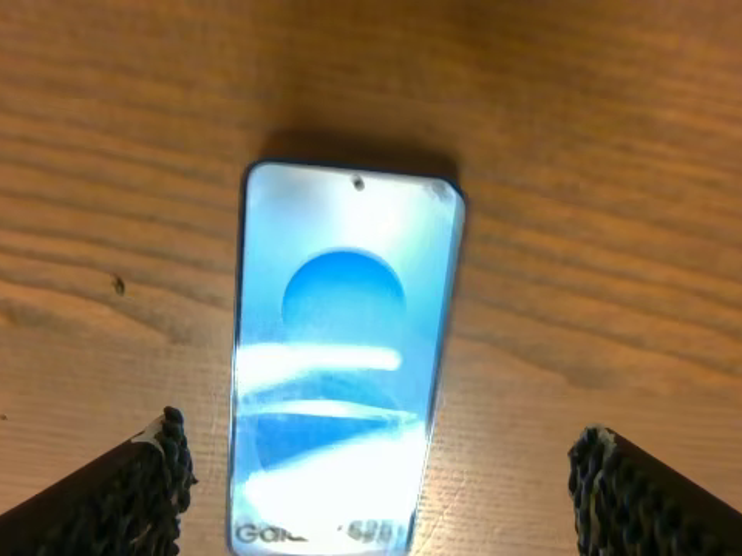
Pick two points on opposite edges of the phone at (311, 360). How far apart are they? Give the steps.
Actual size ≈ 7.5 cm
Edge pixels: (234, 356), (438, 368)
Size in pixels = √((438 - 234)² + (368 - 356)²) = 204 px
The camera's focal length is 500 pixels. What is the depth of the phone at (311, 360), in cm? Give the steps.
Distance from the camera = focal length · actual size / size in pixels = 500 · 7.5 / 204 = 18.4 cm
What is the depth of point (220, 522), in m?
0.215
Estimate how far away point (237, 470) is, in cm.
19.3
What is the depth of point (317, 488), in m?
0.195
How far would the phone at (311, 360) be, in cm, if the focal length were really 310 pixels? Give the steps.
Distance from the camera = focal length · actual size / size in pixels = 310 · 7.5 / 204 = 11.4 cm
